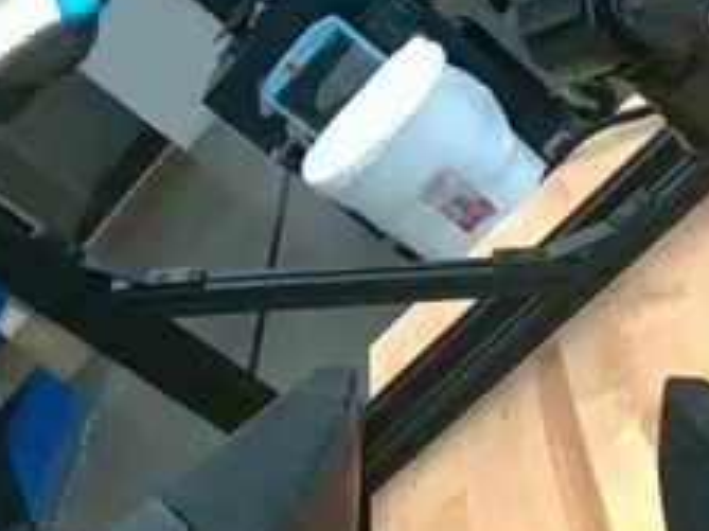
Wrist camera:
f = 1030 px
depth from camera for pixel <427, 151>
The camera is 229.7 cm from pixel <427, 151>.
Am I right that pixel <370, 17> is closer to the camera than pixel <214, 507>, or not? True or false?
false
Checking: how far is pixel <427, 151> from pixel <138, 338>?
~167.2 cm
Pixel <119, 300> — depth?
That's 66.8 cm.
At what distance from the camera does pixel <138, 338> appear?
68.1 cm, roughly.
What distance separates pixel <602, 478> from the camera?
Around 54.6 cm.
